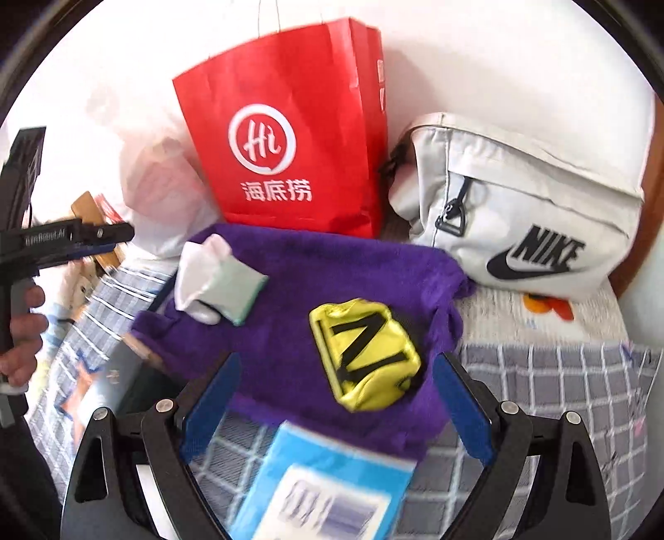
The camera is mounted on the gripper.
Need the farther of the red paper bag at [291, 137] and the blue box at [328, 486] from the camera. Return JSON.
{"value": "red paper bag"}
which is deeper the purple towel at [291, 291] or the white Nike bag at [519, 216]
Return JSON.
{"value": "purple towel"}
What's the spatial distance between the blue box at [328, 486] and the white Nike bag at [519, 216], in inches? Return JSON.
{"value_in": 10.7}
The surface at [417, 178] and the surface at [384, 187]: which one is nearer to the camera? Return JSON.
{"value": "surface at [417, 178]"}
